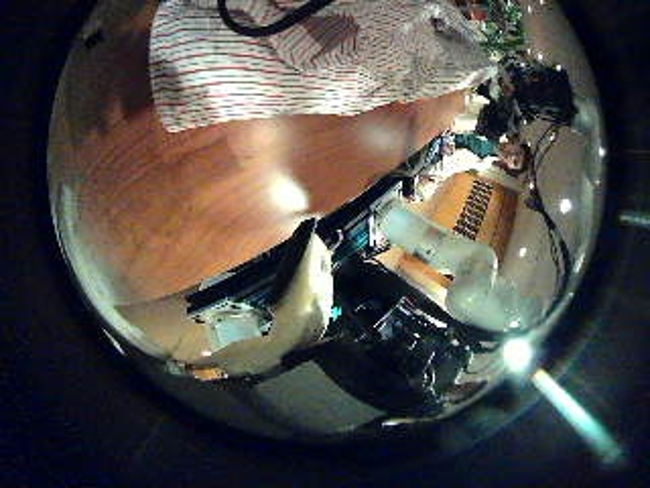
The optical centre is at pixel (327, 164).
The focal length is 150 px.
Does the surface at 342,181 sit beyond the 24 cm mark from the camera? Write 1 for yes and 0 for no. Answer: 0
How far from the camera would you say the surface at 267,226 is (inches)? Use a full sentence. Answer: The camera sees the surface at 267,226 at a depth of 5.4 in.
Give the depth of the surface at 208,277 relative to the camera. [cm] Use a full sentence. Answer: The depth of the surface at 208,277 is 11.0 cm.
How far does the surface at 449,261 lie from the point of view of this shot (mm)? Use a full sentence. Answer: The distance from the camera to the surface at 449,261 is 221 mm.
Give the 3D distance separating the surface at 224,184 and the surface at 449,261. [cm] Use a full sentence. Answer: The actual distance between the surface at 224,184 and the surface at 449,261 is close to 39.2 cm.
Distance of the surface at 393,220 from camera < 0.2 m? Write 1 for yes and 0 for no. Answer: 0
